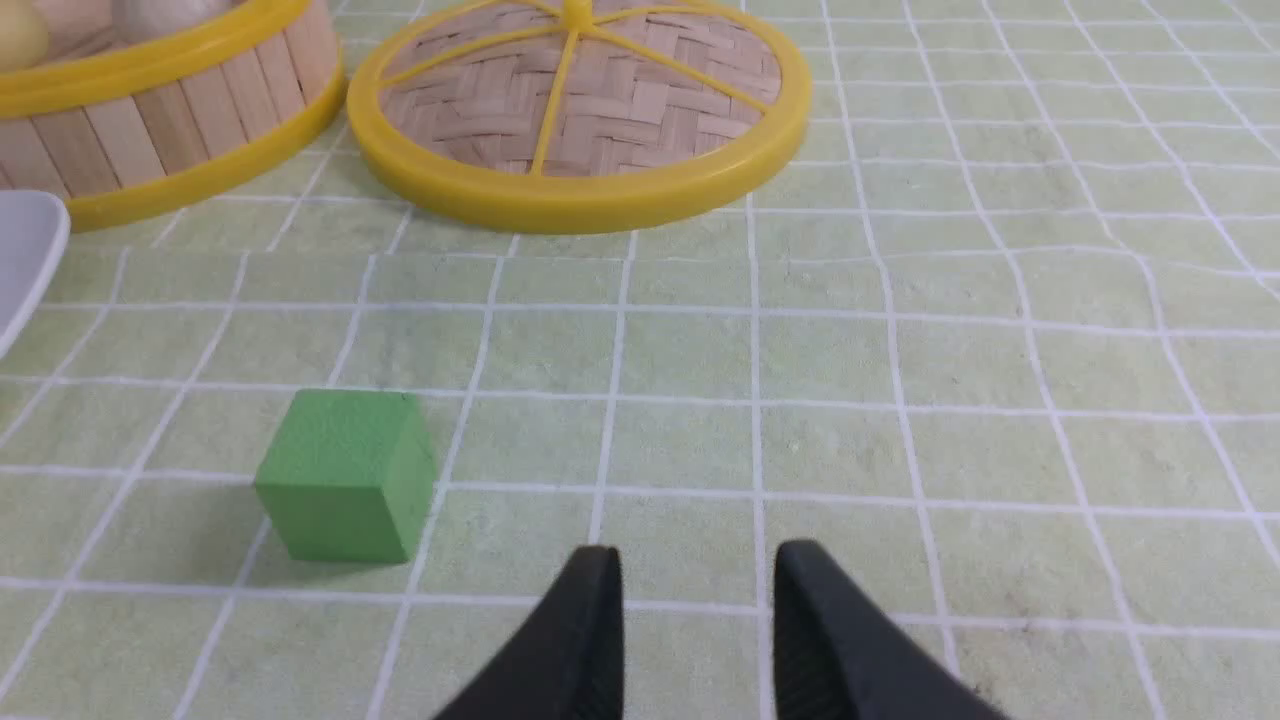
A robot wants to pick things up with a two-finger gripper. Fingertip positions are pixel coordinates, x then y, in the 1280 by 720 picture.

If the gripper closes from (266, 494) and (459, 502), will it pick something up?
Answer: Yes

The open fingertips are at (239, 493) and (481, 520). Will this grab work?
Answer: Yes

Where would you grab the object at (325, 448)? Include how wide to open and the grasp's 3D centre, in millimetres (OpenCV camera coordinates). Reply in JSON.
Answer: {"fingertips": [[201, 529], [507, 484]], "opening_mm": 84, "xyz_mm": [-86, 37, 258]}

